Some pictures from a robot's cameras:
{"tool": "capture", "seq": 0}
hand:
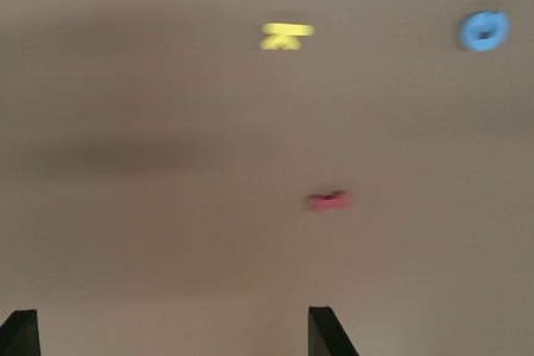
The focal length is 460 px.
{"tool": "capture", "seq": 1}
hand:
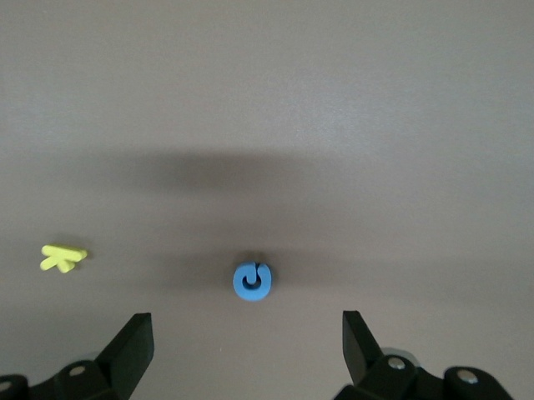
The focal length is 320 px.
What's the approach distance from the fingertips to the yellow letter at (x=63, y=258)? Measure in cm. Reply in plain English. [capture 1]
Approx. 10.5 cm.
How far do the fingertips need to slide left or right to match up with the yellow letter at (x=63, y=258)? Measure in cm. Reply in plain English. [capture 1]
Roughly 15.9 cm left.
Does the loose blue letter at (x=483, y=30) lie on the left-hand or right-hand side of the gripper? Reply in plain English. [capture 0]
Right, that's it.
